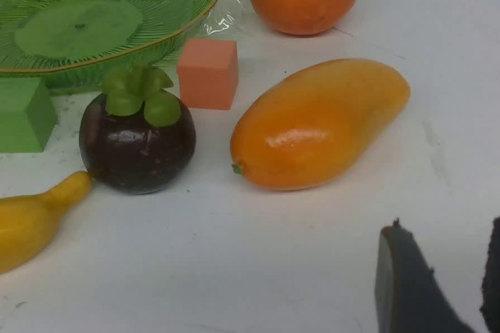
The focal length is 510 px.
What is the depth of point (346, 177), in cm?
32.3
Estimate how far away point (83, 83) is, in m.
0.36
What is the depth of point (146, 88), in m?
0.28
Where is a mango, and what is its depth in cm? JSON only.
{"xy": [317, 122], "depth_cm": 28.0}
